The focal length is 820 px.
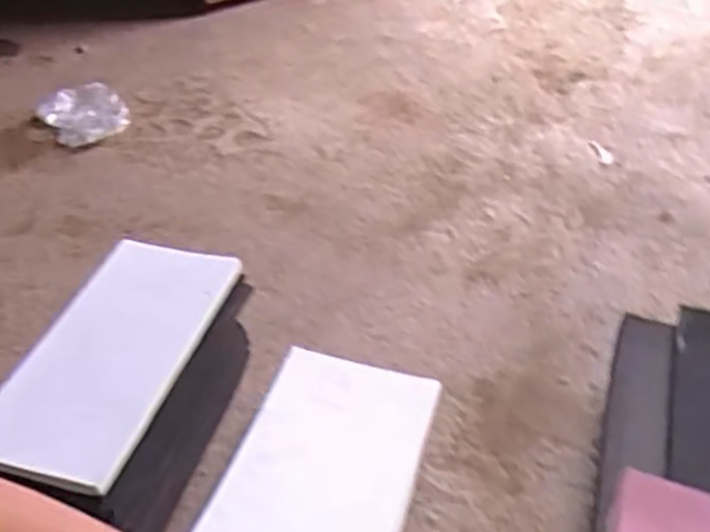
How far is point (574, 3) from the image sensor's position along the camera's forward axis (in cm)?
190.8

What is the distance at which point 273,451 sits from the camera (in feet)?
2.384

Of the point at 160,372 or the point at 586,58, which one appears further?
the point at 586,58

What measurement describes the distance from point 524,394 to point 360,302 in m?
0.228

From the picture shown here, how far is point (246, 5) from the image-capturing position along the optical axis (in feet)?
5.911

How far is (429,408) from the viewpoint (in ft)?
2.550

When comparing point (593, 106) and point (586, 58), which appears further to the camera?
point (586, 58)

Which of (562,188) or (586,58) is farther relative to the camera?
(586,58)

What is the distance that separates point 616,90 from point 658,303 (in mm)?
625

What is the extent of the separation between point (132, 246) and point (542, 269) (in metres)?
0.541

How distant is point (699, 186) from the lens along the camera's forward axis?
49.54 inches

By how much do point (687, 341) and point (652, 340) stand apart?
3.7cm

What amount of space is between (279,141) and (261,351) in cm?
48.2

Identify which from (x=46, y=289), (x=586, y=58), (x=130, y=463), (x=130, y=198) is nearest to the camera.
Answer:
(x=130, y=463)

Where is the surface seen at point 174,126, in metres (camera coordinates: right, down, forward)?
(-0.297, -0.230, 1.335)

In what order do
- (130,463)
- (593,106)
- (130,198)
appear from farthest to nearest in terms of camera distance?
(593,106) > (130,198) > (130,463)

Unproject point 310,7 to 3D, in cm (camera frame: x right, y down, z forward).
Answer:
(-9.9, -57.2, 180.7)

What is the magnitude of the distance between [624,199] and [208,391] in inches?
28.67

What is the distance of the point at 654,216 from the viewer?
1178mm

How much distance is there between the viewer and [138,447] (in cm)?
63.8

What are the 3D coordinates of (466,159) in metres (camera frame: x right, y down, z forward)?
(0.175, -0.167, 1.297)

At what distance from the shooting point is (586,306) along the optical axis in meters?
1.017

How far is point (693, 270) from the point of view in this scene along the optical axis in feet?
3.574
